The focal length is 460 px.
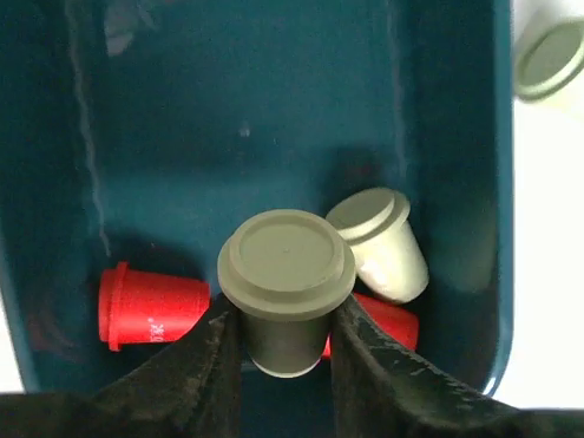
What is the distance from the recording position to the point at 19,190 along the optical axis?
148mm

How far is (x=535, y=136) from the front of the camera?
0.213 metres

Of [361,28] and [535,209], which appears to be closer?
[361,28]

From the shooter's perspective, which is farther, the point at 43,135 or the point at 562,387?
the point at 562,387

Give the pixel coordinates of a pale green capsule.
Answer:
[283,280]

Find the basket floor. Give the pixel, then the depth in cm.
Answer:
(236, 98), 19.8 cm

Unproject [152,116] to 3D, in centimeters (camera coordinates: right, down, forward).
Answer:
(-6.0, -4.5, 19.7)

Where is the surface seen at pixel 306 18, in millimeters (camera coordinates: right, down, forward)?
(6, -83, 193)

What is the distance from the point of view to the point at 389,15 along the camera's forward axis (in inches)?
7.52

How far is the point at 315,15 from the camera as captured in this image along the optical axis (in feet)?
0.631

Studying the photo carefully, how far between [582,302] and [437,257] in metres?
0.092

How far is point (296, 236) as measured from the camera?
0.118 metres

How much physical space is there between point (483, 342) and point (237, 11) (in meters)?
0.159

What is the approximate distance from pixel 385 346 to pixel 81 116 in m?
0.160

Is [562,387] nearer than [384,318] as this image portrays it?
No

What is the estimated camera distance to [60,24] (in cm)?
18.5

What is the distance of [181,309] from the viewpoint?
18.4cm

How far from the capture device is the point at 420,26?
7.05 inches

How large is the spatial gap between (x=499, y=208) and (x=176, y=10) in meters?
0.147
